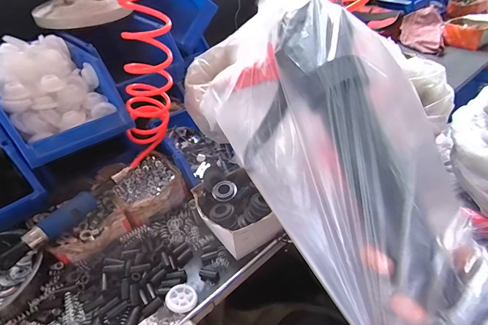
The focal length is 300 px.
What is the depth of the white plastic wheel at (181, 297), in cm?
49.0
